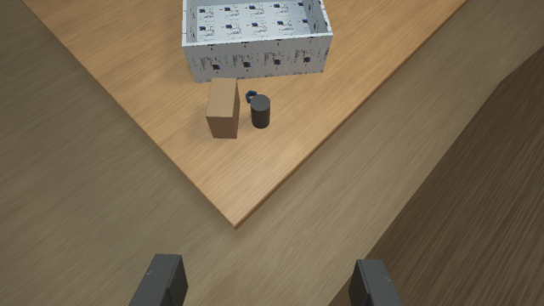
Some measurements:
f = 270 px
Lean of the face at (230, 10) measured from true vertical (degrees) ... 90
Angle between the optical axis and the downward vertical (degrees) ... 25
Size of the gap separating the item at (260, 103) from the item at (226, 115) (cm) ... 2.1
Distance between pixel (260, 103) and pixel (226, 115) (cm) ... 5.5
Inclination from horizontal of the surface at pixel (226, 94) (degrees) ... 0
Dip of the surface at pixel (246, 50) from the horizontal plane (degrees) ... 90
